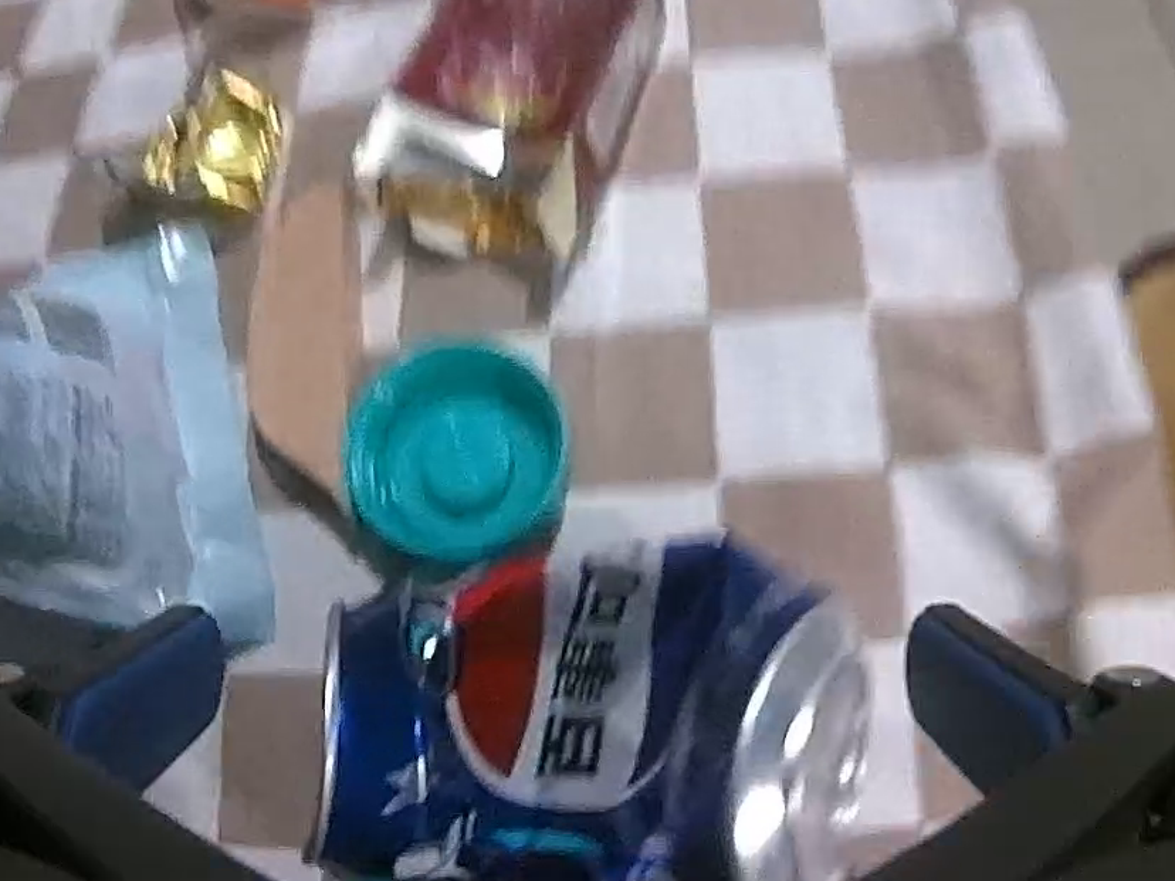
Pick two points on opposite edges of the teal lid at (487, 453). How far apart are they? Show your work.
Physical size ≈ 5.1 cm
Edge pixels: (345, 453), (568, 453)
Apparent size = 568 - 345 = 223 px
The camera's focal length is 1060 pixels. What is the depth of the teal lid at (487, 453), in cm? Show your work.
Depth = focal length * physical size / apparent size = 1060 * 5.1 / 223 = 24.2 cm
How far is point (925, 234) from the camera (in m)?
0.26
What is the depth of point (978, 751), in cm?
10.5
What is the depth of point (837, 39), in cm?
28.5
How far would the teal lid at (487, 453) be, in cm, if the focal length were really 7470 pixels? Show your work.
Depth = focal length * physical size / apparent size = 7470 * 5.1 / 223 = 170.8 cm
